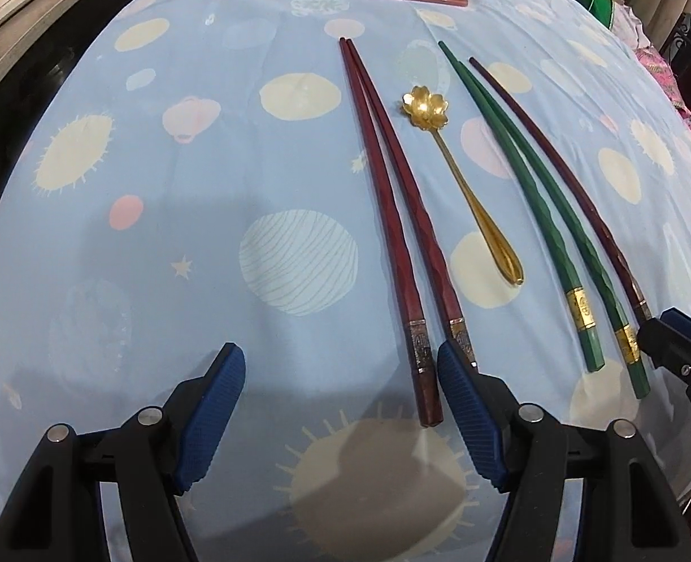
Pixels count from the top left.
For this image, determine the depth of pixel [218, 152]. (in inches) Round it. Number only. 6
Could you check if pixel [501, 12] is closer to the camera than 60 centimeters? yes
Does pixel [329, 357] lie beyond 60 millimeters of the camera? yes
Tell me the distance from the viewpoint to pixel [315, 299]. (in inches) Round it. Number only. 5
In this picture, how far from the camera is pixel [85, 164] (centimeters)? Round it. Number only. 15
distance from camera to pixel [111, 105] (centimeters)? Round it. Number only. 17
